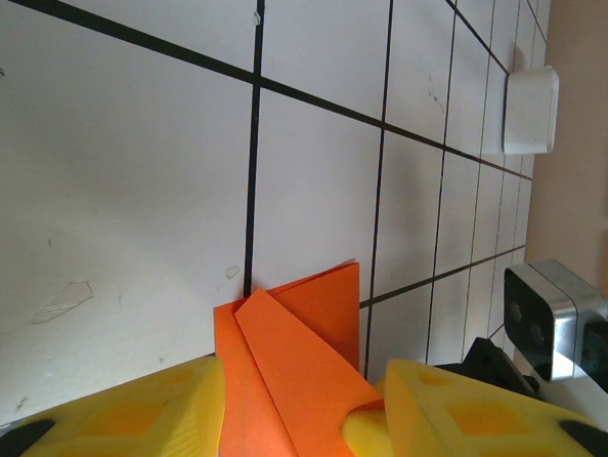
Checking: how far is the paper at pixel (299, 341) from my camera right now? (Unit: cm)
Estimated at 17.2 centimetres.

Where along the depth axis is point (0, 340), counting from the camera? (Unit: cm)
Roughly 9.1 centimetres.

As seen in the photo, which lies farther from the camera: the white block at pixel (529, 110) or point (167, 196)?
The white block at pixel (529, 110), I'd say.

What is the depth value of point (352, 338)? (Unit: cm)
Close to 21.9 centimetres.

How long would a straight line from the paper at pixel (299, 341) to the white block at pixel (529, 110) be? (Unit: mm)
Close to 387 millimetres.

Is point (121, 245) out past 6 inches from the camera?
No.

